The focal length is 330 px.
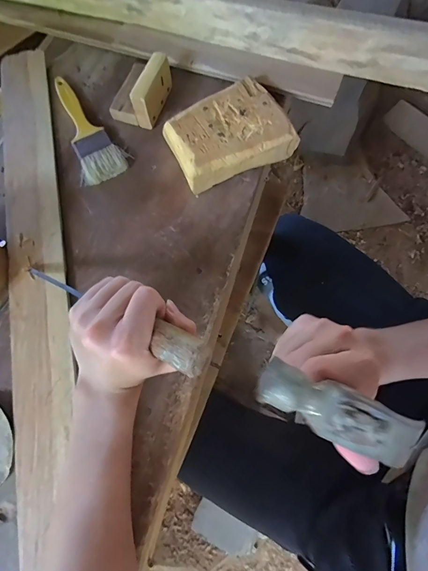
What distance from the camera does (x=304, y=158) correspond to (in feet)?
4.081

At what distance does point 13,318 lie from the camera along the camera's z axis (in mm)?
352

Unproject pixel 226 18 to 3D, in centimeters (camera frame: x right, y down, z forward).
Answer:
(1.6, -33.9, 42.0)

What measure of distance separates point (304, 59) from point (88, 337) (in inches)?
16.93

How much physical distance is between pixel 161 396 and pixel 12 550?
18.1 centimetres

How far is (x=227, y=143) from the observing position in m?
0.368

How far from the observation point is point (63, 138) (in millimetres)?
425

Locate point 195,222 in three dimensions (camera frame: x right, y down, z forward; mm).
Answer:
(-21, -74, 386)

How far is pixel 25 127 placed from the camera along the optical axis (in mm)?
422

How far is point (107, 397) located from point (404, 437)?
22.4cm

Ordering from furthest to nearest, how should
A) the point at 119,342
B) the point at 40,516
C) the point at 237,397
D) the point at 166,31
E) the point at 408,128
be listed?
1. the point at 408,128
2. the point at 237,397
3. the point at 166,31
4. the point at 40,516
5. the point at 119,342

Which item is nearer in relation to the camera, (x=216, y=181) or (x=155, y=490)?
(x=155, y=490)

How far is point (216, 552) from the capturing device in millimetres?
919

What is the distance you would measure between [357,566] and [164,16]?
71.4 cm

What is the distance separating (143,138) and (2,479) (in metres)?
0.402

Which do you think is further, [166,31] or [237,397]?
[237,397]

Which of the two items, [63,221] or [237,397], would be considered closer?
[63,221]

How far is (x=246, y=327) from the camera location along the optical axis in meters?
1.080

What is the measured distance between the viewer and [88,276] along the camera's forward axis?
0.368 meters

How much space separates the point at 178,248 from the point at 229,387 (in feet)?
2.582

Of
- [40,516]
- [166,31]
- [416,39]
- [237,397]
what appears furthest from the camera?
[237,397]

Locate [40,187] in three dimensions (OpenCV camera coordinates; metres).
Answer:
(-0.209, -0.117, 0.396)

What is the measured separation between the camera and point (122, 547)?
26.6cm
